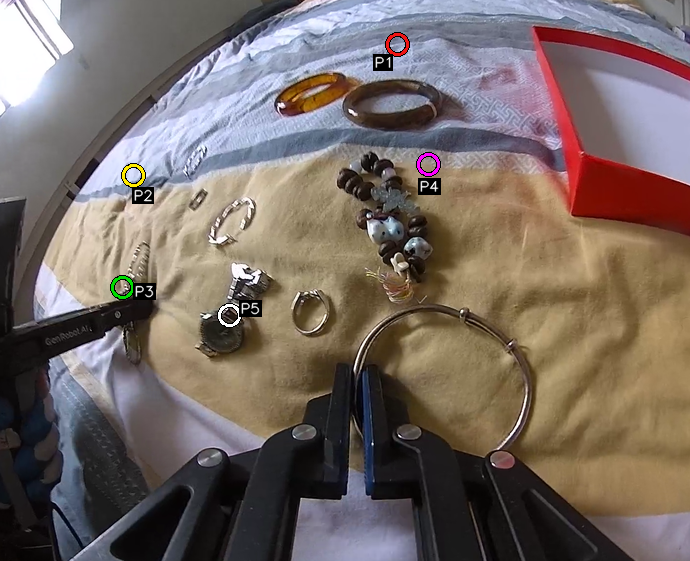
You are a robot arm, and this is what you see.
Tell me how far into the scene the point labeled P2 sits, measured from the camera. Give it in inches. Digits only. 15.2
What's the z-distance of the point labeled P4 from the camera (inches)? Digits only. 6.2
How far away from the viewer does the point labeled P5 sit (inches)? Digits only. 5.6
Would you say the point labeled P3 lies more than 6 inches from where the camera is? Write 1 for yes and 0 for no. 1
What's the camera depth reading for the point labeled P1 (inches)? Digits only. 10.1
